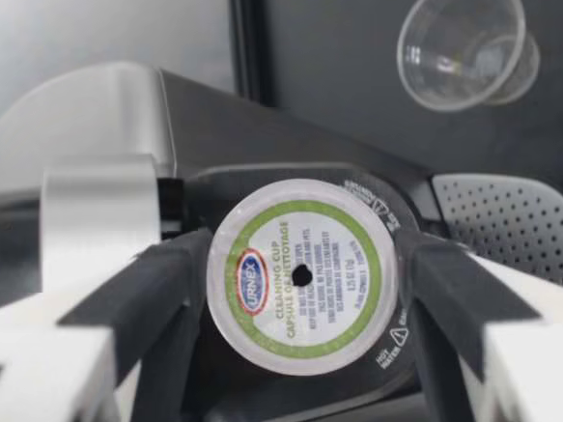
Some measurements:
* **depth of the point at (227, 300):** 12.9 cm.
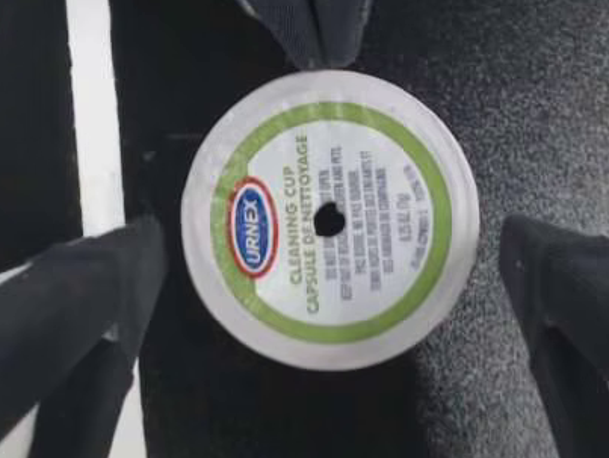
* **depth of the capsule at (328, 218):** 16.6 cm.
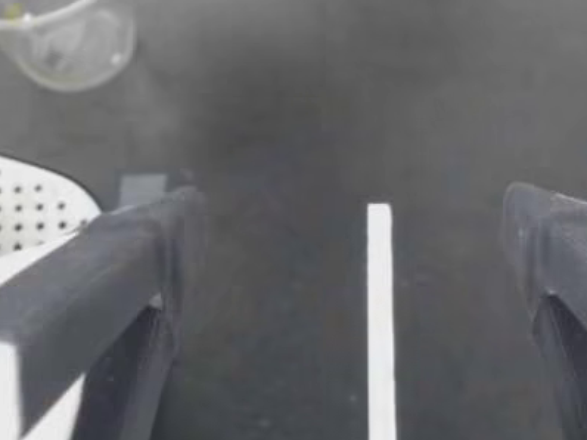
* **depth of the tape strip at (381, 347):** 38.6 cm.
